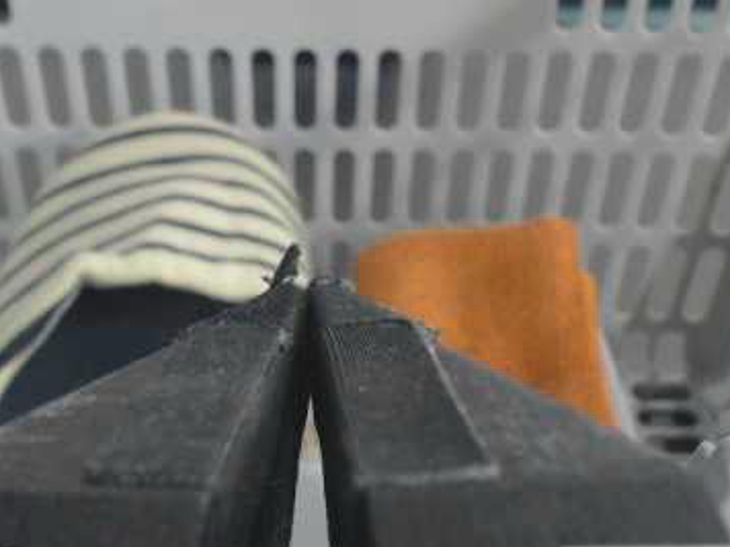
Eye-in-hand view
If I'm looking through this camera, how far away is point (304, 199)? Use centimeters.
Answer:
About 52.8 cm from the camera.
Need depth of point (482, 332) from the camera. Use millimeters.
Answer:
Maybe 428 mm.
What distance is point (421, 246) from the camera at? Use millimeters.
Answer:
About 456 mm from the camera.
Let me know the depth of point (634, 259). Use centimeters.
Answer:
Maybe 55.5 cm.
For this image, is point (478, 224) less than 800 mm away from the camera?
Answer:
Yes.
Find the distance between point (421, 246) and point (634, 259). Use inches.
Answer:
Looks like 5.4 in.
